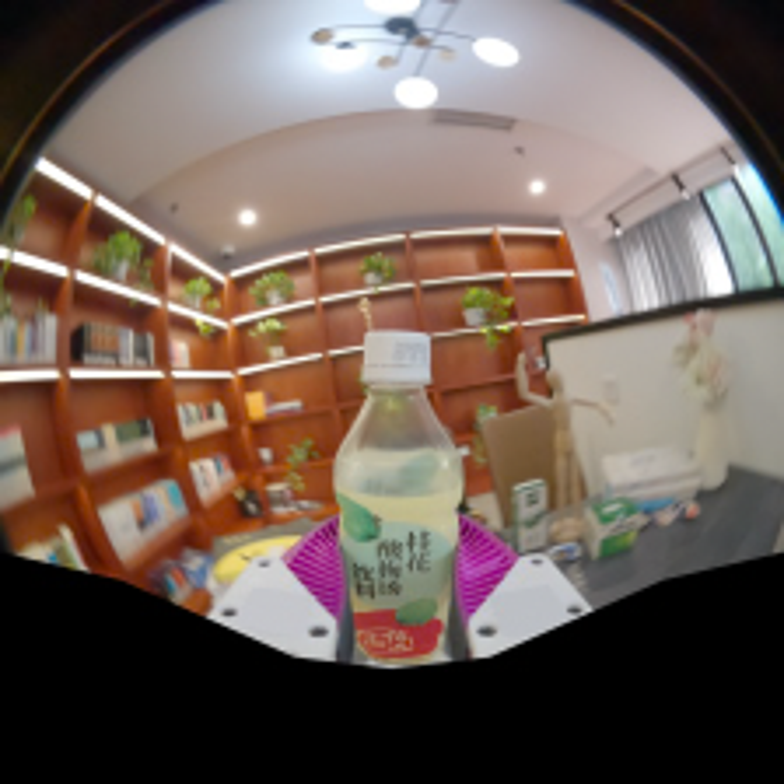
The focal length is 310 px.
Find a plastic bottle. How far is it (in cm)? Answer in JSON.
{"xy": [397, 474], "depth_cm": 9.9}
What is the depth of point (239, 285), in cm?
250.2
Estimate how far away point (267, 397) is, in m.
2.56
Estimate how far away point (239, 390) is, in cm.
244.0
